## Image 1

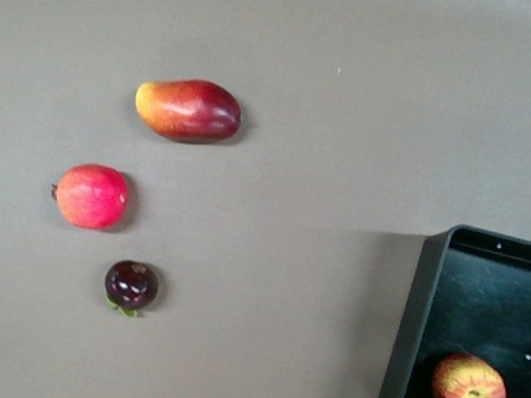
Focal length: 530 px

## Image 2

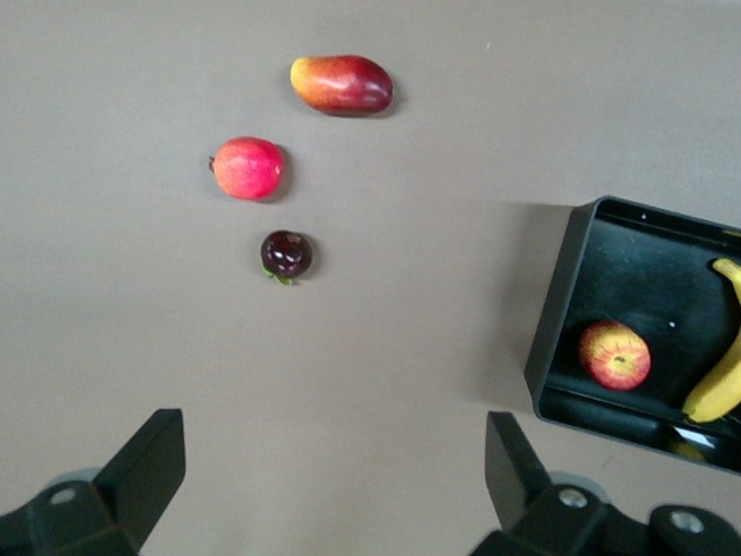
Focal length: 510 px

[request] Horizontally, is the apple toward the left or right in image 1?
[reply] right
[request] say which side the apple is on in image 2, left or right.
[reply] right
